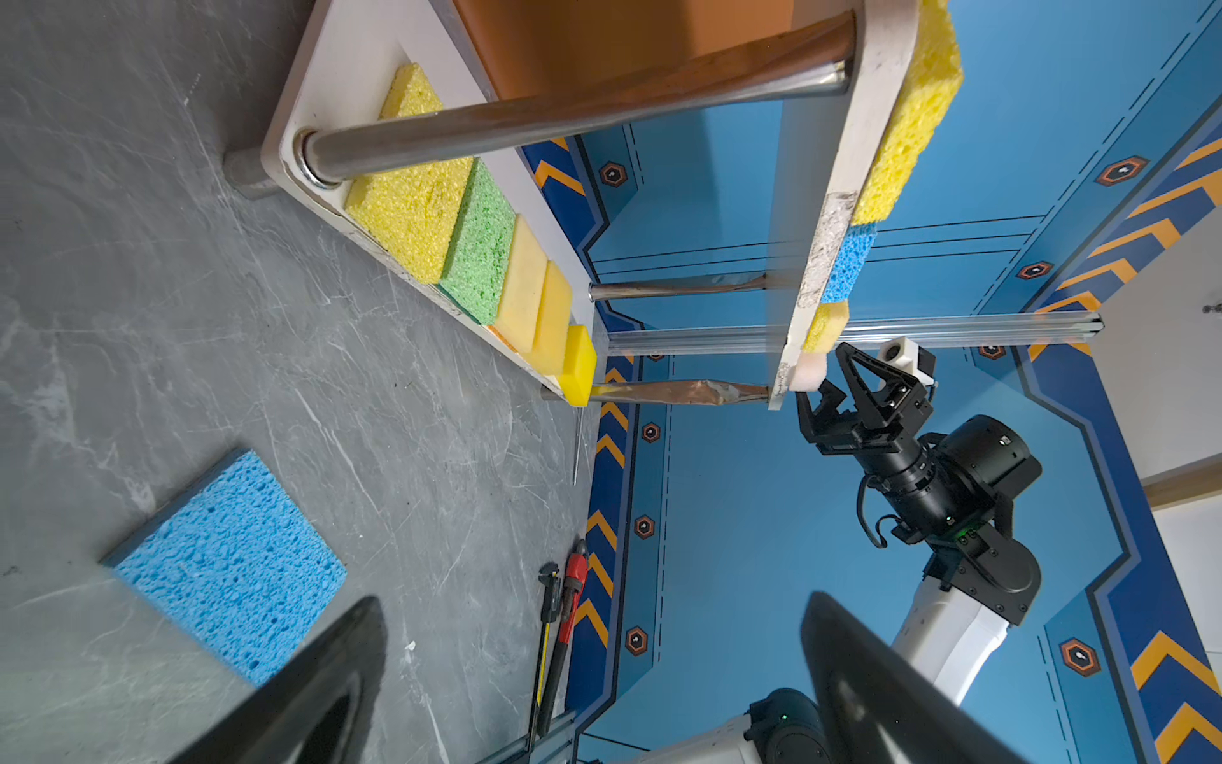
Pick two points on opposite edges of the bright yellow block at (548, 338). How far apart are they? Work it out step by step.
Real span ≈ 11.5 cm
Edges: (539, 371), (565, 279)
Span in pixels = √((565 − 539)² + (371 − 279)²) = 96 px
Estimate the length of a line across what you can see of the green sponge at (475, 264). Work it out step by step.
Real span ≈ 11.8 cm
Edges: (465, 311), (494, 180)
Span in pixels = √((494 − 465)² + (311 − 180)²) = 134 px
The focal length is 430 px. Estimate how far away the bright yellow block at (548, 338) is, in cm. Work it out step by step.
Depth = focal length × real span / span in pixels = 430 × 11.5 / 96 = 51.5 cm
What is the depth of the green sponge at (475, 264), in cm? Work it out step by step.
Depth = focal length × real span / span in pixels = 430 × 11.8 / 134 = 37.9 cm
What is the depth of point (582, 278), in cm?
66.4
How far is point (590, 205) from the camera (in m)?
0.75
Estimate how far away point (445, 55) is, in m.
0.35
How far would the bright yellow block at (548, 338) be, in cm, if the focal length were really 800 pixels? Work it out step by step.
Depth = focal length × real span / span in pixels = 800 × 11.5 / 96 = 95.8 cm
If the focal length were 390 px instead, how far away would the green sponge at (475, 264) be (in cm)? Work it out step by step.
Depth = focal length × real span / span in pixels = 390 × 11.8 / 134 = 34.3 cm
